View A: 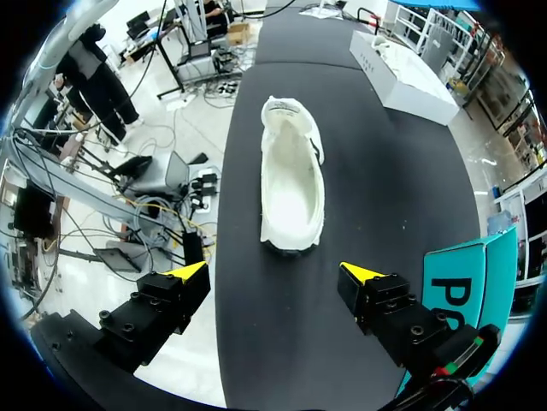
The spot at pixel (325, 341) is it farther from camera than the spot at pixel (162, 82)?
No
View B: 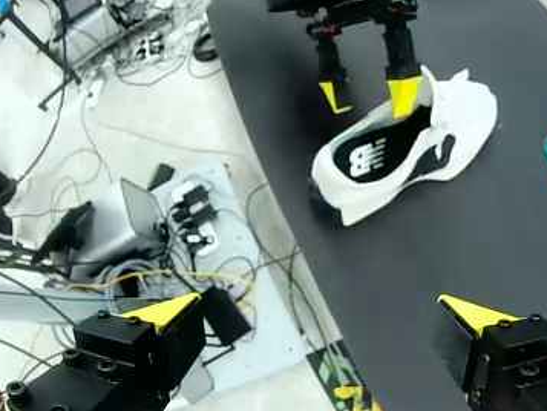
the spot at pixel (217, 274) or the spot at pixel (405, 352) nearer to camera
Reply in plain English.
It's the spot at pixel (405, 352).
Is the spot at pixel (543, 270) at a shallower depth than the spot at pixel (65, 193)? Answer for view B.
Yes
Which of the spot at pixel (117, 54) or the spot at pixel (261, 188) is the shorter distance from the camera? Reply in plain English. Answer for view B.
The spot at pixel (261, 188).
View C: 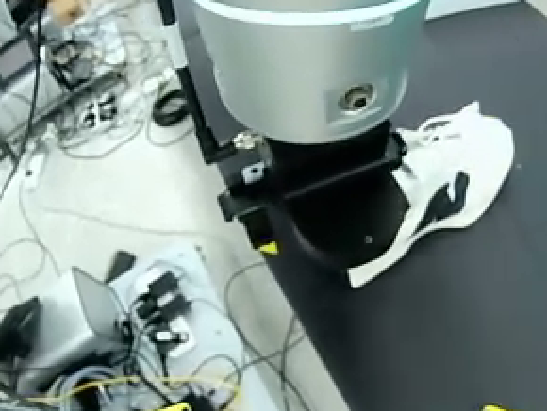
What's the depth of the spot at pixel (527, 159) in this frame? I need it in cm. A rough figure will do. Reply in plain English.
Depth: 47 cm.
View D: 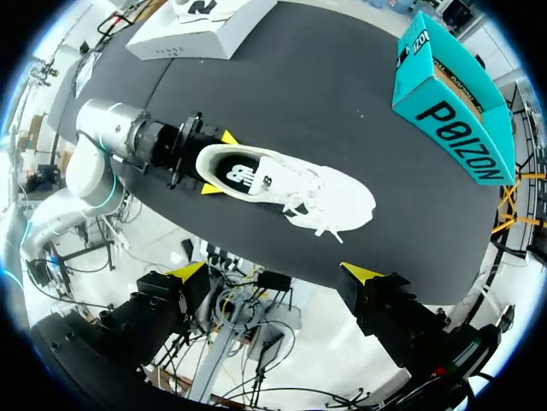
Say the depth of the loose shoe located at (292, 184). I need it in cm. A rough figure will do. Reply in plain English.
That's 22 cm.
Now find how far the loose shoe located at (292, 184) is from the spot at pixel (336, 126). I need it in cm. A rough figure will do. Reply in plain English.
The distance is about 18 cm.
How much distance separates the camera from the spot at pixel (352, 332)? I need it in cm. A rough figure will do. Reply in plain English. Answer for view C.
Depth: 41 cm.
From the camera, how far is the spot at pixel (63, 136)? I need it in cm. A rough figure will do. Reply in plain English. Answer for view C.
Around 176 cm.
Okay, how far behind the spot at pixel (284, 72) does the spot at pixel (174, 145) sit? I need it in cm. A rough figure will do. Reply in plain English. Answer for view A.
The spot at pixel (174, 145) is farther by 88 cm.
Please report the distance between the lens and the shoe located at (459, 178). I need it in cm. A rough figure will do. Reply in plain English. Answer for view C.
40 cm or so.
